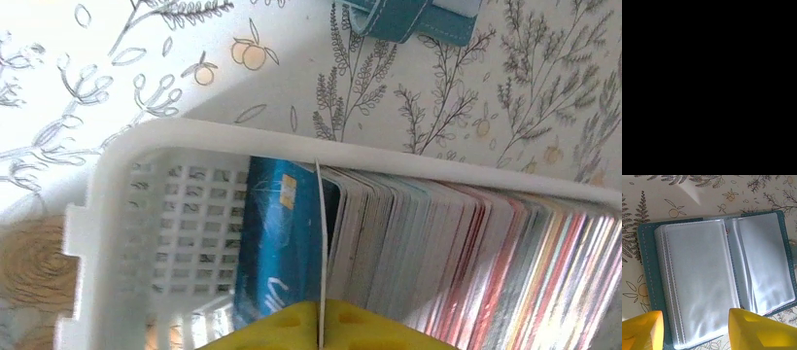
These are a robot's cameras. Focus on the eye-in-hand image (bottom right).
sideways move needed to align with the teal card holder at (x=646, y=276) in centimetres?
3.6 cm left or so.

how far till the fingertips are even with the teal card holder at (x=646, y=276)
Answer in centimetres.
Around 5.9 cm to go.

